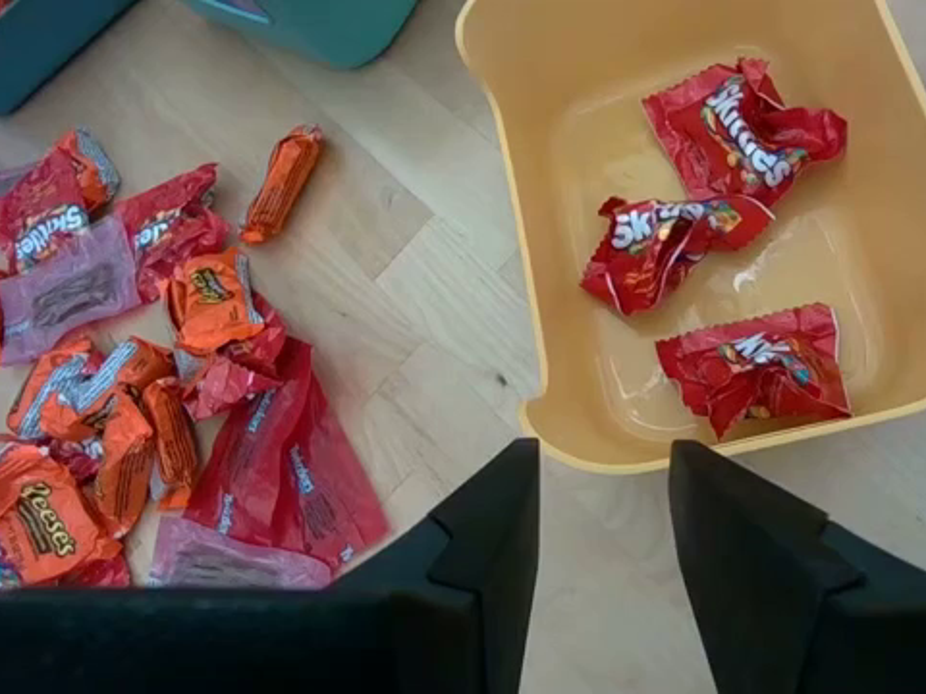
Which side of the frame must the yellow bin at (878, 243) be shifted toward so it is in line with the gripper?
left
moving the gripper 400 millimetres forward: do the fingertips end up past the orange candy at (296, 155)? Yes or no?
Yes.
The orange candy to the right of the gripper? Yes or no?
No.
